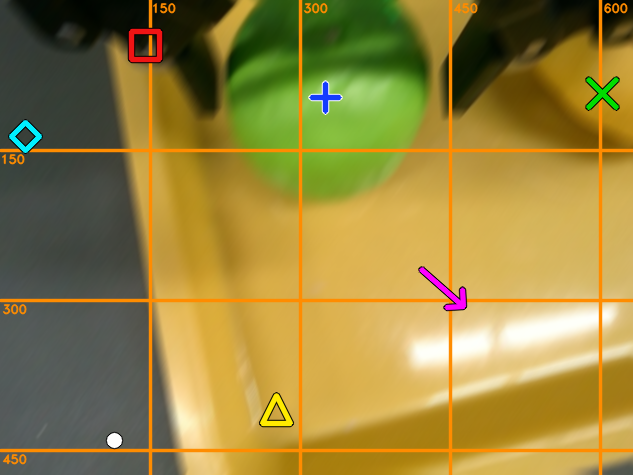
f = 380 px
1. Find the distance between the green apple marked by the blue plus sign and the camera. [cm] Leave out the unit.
12.0
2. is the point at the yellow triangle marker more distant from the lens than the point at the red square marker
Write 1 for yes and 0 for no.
1
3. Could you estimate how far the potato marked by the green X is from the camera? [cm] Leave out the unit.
14.2
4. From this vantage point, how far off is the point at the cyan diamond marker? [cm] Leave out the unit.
18.4
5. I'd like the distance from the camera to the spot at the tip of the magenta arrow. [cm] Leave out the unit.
16.9
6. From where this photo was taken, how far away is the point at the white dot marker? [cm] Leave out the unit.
16.1
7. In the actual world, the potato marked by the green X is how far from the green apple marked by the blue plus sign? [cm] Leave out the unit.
10.7
